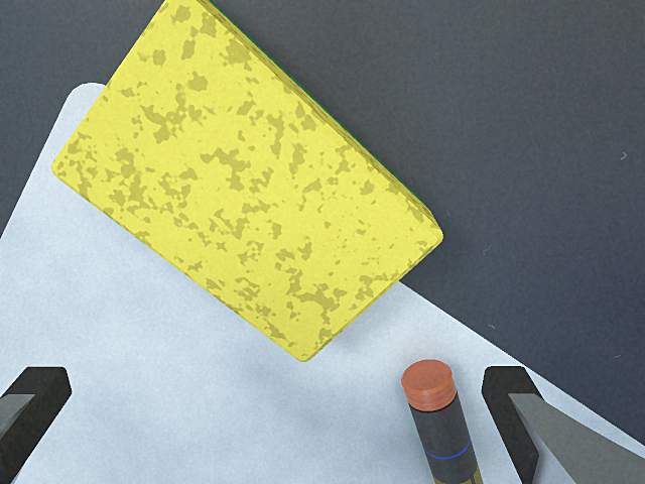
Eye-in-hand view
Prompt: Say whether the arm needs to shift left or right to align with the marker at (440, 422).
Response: Right.

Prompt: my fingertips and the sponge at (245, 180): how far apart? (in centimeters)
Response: 5.3 centimeters.

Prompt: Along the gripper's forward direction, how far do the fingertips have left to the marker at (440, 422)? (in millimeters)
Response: 35 millimeters.

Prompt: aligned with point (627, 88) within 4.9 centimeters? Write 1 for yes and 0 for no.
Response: 0

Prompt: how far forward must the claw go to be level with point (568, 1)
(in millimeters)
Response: 55 millimeters.

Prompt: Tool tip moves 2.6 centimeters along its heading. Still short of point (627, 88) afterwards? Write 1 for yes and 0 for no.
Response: 1

